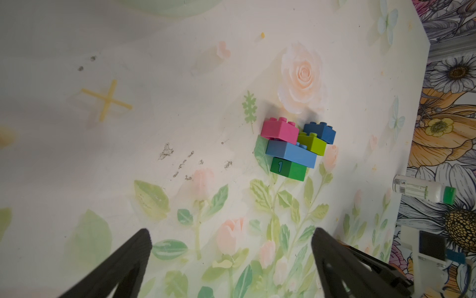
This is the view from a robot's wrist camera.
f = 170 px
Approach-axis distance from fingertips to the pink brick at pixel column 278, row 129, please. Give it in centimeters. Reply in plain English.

11.6 cm or so.

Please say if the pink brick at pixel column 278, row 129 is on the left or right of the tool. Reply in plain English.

I'm going with right.

